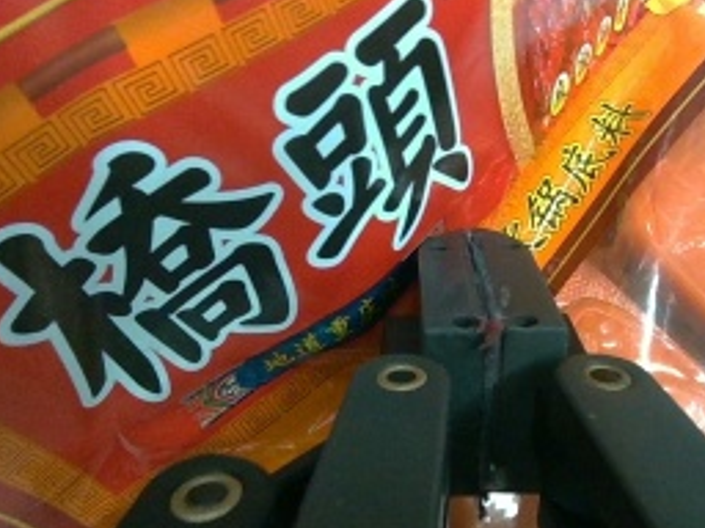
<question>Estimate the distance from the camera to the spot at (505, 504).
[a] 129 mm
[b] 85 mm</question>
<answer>b</answer>
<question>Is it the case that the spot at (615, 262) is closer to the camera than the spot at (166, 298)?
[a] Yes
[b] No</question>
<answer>b</answer>
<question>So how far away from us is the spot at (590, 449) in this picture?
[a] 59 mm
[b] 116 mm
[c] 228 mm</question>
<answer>a</answer>
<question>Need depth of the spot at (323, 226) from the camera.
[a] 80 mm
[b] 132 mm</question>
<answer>a</answer>
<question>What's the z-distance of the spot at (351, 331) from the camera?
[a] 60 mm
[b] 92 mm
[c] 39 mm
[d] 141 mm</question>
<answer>b</answer>
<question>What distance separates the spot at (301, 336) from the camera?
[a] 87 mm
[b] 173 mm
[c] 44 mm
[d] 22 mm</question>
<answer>a</answer>
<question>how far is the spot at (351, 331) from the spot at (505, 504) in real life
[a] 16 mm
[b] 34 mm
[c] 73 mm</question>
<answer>b</answer>
